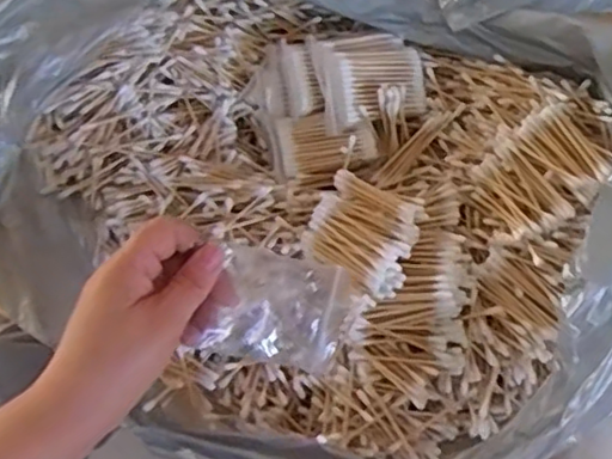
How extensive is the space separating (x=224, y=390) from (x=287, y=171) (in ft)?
0.539

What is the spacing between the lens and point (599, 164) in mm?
495

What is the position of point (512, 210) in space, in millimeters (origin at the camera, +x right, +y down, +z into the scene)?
(147, -13, 505)

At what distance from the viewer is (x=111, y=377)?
1.335 ft

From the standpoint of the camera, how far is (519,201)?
0.506 m

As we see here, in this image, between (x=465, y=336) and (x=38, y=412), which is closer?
(x=38, y=412)

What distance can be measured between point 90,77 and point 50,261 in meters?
0.143

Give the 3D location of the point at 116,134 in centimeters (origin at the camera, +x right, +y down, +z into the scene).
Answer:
(-14.6, -7.6, 59.1)

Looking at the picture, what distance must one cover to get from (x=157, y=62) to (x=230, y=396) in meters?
0.266

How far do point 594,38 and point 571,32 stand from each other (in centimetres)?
2.0

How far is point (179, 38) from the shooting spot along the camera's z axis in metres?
0.591

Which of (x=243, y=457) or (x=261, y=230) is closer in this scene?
(x=243, y=457)

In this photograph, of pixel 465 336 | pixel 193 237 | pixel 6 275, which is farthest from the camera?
pixel 6 275

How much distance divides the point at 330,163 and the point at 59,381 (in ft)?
0.819

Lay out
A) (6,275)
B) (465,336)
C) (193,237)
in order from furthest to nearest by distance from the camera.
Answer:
(6,275), (465,336), (193,237)

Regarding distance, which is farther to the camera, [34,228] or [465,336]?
[34,228]

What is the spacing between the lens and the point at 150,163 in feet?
1.921

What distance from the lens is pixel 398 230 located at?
19.46 inches

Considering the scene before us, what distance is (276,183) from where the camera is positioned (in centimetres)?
56.2

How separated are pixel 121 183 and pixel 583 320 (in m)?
0.365

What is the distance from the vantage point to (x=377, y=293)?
1.589 feet

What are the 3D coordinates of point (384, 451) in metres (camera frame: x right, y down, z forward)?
(0.055, 0.148, 0.507)

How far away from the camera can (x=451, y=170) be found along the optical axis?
1.786 feet
